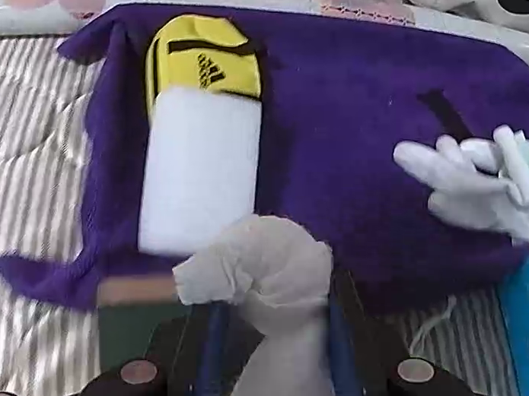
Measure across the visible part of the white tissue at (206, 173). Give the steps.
Real span ≈ 5.4 cm
Opposite edges: (145, 168), (255, 178)
Apparent span = √((255 - 145)² + (178 - 168)²) = 110 px
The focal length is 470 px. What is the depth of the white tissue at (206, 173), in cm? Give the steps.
Distance = focal length × real span / apparent span = 470 × 5.4 / 110 = 23.1 cm
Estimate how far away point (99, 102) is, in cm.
26.0
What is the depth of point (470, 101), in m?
0.370
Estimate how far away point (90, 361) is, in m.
0.209
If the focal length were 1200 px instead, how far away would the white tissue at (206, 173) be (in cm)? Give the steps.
Distance = focal length × real span / apparent span = 1200 × 5.4 / 110 = 58.9 cm
